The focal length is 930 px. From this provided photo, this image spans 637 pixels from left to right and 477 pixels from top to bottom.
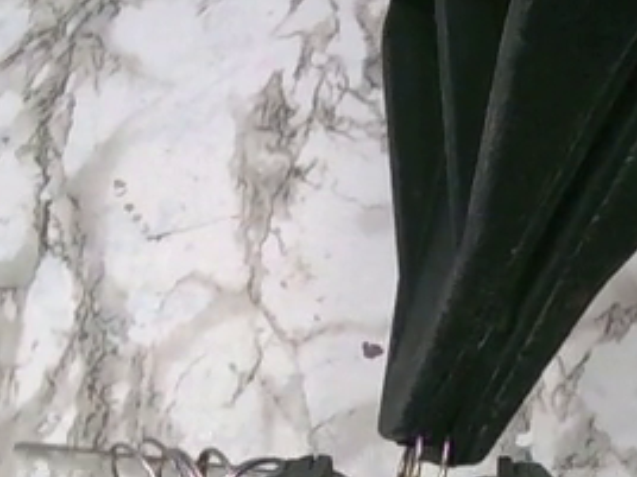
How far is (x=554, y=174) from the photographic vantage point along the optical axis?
0.12 meters

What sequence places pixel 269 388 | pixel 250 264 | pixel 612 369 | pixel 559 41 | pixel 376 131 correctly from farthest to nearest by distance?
pixel 376 131, pixel 250 264, pixel 269 388, pixel 612 369, pixel 559 41

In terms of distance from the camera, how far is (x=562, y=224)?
0.420 ft

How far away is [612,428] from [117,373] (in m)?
0.21

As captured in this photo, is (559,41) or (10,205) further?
(10,205)

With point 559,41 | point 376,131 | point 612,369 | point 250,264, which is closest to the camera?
point 559,41

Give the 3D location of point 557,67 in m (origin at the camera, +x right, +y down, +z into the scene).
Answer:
(0.030, -0.021, 0.116)

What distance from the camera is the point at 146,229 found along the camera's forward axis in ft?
1.50

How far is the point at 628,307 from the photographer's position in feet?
1.26

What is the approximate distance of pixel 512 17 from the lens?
0.380 ft

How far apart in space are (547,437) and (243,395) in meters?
0.13

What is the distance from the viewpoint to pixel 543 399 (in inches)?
14.53

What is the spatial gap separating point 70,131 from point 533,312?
40.2cm

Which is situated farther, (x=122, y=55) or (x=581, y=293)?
(x=122, y=55)

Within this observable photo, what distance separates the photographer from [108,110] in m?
0.50

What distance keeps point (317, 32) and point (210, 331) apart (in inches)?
7.03

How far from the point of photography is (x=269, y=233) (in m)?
0.44

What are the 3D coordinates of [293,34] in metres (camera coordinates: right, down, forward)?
(-0.011, -0.105, 0.510)

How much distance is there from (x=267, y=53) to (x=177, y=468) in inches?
8.94

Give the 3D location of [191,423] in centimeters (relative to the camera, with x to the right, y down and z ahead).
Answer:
(-5.3, 7.8, 39.5)

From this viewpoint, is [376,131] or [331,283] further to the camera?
[376,131]

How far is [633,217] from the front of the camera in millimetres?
125
